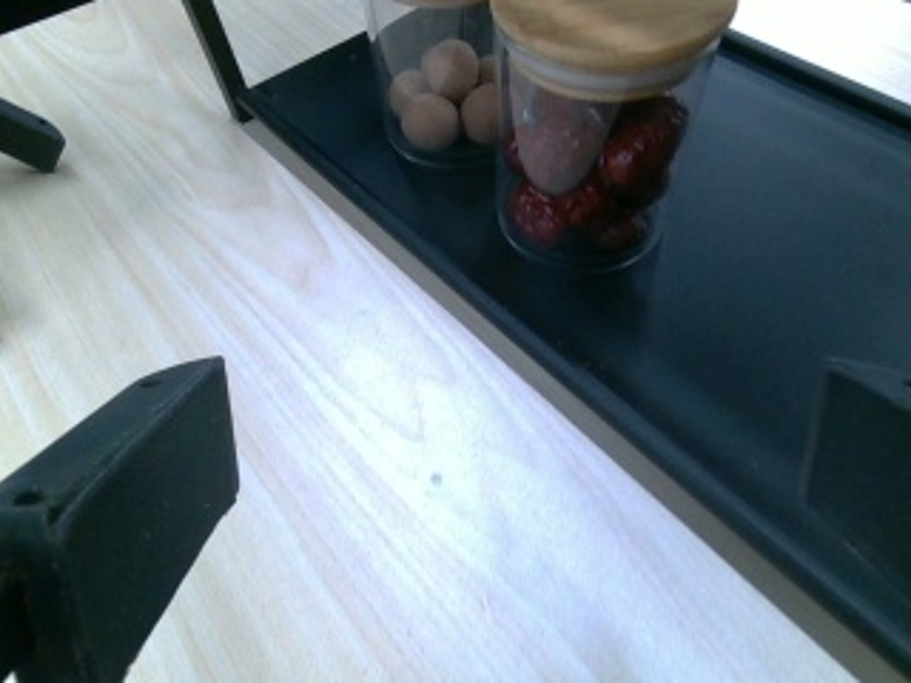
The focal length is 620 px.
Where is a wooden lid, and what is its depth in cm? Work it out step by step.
Pixel: (604, 35)
Opposite edges: (508, 36), (718, 36)
Apparent size = 718 - 508 = 210 px
Actual size ≈ 5.4 cm
Depth = focal length * actual size / apparent size = 620 * 5.4 / 210 = 15.9 cm
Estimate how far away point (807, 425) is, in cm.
18.8
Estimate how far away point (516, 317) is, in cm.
21.0
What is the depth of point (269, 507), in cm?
18.9
